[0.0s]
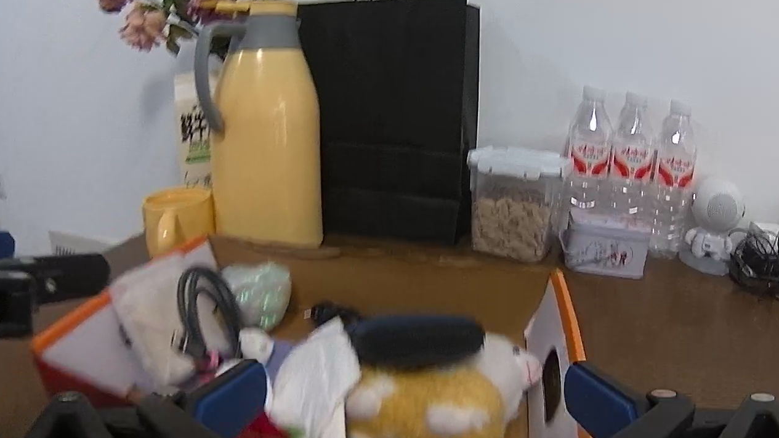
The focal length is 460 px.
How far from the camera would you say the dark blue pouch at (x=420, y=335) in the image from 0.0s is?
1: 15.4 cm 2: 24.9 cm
2
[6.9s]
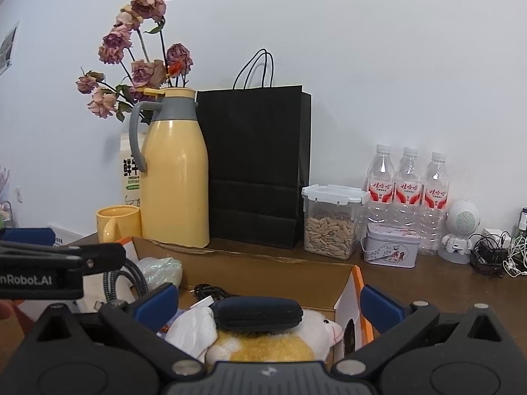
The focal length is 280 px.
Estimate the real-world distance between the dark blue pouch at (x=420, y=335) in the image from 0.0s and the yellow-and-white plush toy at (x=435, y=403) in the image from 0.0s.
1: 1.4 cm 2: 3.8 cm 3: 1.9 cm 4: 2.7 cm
2
